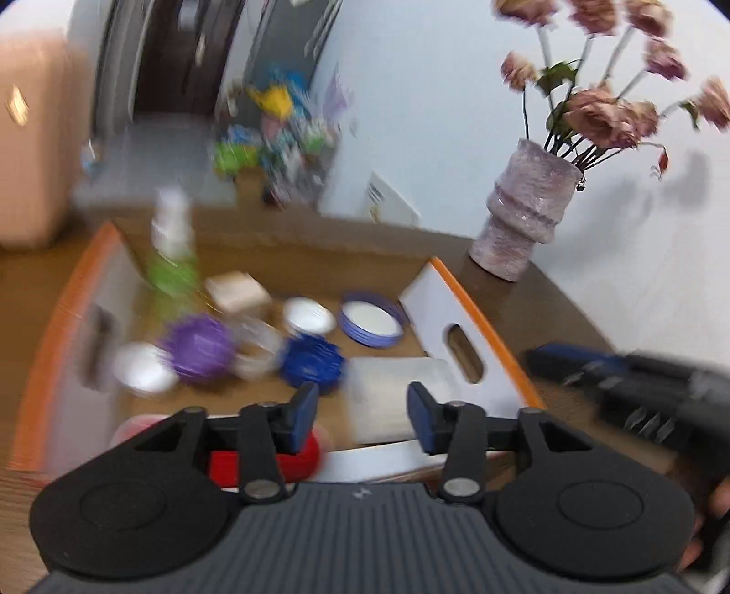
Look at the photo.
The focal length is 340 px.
Let me know the depth of the spot at pixel (616, 108). Use cm.
About 25.8 centimeters
Based on this photo, what's the distance between the spot at pixel (433, 85) and the spot at pixel (617, 186)? Use cm.
About 84.1 centimeters
I need to know if the spot at pixel (257, 421) is closer than 20 centimeters to the camera.
Yes
Who's farther from the camera here, the spot at pixel (466, 353) or the spot at pixel (302, 55)?
The spot at pixel (302, 55)
Looking at this photo, what's the depth of the spot at pixel (433, 85)? Use cm.
About 107.1 centimeters
